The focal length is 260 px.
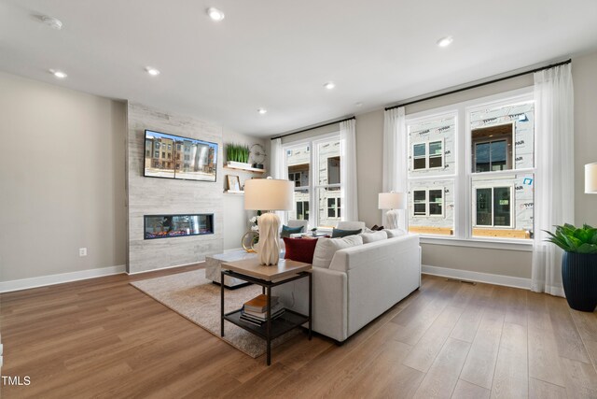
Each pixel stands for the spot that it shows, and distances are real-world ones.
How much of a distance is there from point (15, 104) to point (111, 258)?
2.55 m

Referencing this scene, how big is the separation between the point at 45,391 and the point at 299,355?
1634 mm

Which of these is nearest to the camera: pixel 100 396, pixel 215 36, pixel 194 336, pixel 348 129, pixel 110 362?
pixel 100 396

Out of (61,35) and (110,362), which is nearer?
(110,362)

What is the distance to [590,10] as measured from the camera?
2.44m

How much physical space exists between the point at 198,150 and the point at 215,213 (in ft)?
4.48

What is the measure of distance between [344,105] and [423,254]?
2959 mm

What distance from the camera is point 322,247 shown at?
233 centimetres

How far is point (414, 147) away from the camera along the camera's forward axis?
4.64 m

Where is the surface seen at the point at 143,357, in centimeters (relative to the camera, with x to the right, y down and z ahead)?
(-119, 121, 199)

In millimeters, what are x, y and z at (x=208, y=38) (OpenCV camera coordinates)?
(-962, -1715, 2775)

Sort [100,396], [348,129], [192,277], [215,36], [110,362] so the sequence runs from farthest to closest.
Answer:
[348,129], [192,277], [215,36], [110,362], [100,396]

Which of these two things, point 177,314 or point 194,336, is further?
point 177,314

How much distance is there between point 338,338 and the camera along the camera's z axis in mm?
2117

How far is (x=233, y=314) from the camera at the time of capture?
7.65 ft

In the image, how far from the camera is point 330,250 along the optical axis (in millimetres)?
2301

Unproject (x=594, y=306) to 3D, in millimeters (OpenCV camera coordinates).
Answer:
(3181, 1152, 2789)

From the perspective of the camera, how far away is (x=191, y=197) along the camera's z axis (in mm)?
5254

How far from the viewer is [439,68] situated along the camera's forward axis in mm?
3439

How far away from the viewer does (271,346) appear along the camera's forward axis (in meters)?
2.13

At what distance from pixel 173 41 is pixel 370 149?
3.63 metres

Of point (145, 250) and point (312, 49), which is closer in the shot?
point (312, 49)

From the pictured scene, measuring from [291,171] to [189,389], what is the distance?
5.42m
